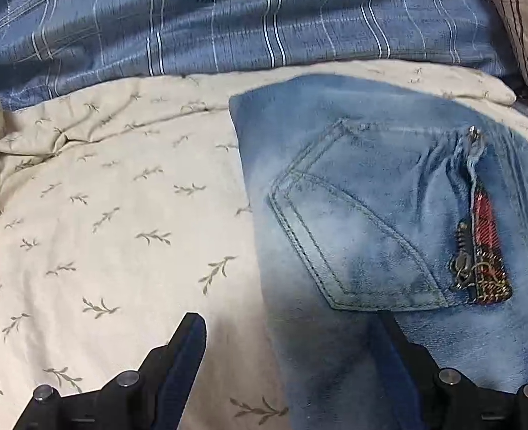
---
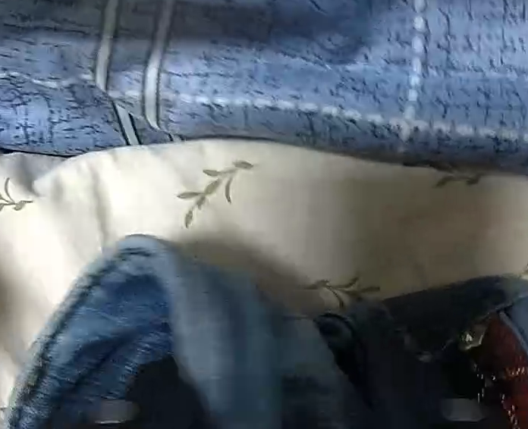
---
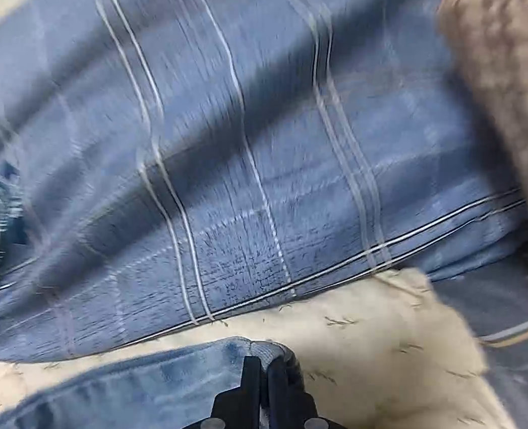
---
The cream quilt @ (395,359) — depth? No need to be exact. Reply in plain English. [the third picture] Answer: Somewhere near 19 cm.
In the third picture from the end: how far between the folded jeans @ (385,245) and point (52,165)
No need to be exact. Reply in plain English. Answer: Looks like 33 cm.
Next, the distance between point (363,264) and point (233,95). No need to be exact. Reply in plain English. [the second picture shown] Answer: Just about 6 cm.
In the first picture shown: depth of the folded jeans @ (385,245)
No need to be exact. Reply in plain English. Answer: The depth is 12 cm.
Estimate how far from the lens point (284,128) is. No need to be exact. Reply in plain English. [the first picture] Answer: Roughly 17 cm.
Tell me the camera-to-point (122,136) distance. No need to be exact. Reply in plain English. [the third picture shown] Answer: Point (122,136) sits about 24 cm away.
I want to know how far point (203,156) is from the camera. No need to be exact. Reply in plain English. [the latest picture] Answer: Somewhere near 24 cm.
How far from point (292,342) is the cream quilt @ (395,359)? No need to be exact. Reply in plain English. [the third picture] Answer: Approximately 8 cm.
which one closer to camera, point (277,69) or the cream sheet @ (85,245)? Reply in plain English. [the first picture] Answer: The cream sheet @ (85,245).
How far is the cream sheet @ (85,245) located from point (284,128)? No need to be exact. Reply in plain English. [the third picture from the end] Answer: It's about 15 cm.
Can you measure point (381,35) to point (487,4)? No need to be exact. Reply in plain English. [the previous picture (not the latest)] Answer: About 3 cm, straight-line.
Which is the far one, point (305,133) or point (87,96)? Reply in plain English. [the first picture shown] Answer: Point (87,96), I'd say.
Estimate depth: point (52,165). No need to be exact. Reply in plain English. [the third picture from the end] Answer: I'd estimate 27 cm.
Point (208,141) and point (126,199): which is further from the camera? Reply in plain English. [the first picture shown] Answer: Point (208,141) is further.
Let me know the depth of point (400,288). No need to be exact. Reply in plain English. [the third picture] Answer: Estimated at 24 cm.
